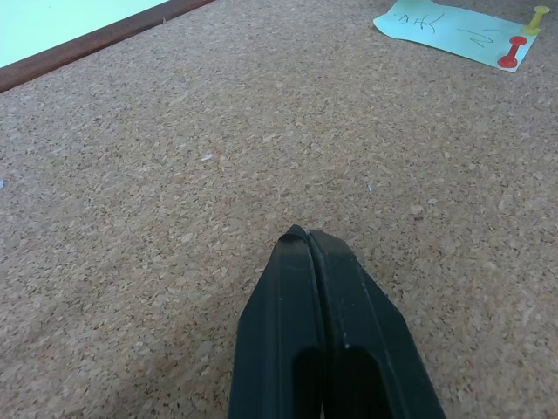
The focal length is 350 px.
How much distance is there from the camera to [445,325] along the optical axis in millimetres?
92

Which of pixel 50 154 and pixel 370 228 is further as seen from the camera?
pixel 50 154

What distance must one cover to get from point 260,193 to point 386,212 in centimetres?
4.4

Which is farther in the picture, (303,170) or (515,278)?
(303,170)

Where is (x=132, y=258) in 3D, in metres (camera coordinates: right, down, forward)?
(-0.046, 0.015, 0.108)

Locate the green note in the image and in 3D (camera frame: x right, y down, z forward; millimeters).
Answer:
[452,30], at (95, -98, 183)

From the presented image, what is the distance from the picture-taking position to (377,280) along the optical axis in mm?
101

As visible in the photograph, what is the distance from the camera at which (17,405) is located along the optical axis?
0.08 m

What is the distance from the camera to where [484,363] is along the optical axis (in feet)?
0.28

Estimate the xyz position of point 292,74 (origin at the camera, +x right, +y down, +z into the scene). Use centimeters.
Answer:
(0.7, -6.6, 16.5)

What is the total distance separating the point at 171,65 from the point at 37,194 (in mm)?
91

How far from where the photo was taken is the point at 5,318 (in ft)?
0.32

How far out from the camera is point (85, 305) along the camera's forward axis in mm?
99

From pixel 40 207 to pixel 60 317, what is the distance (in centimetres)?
4.6

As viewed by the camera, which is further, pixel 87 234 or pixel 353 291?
pixel 87 234

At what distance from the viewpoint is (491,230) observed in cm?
10.9

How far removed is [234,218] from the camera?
115 mm

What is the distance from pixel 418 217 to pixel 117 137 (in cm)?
12.2
